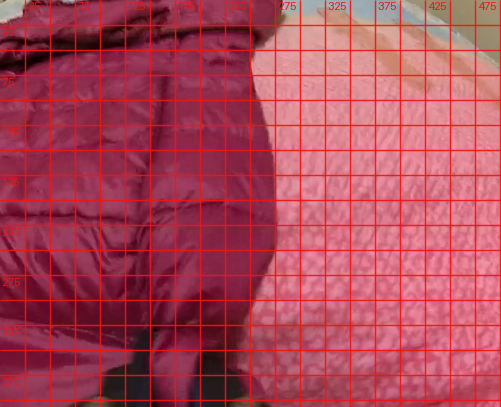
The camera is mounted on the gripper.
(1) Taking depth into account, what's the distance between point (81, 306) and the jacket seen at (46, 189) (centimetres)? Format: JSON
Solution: {"result_cm": 6}
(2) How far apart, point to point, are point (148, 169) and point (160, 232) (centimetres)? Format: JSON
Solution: {"result_cm": 4}
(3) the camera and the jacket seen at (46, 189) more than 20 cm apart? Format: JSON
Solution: {"result": false}
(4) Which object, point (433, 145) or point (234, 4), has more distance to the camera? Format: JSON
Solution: {"result": "point (234, 4)"}
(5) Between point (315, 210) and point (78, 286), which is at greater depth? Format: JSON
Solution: {"result": "point (315, 210)"}
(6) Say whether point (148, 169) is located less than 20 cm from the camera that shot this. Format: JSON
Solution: {"result": true}
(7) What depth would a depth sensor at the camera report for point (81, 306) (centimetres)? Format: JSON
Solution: {"result_cm": 10}
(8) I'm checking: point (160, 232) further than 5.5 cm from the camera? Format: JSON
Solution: {"result": true}
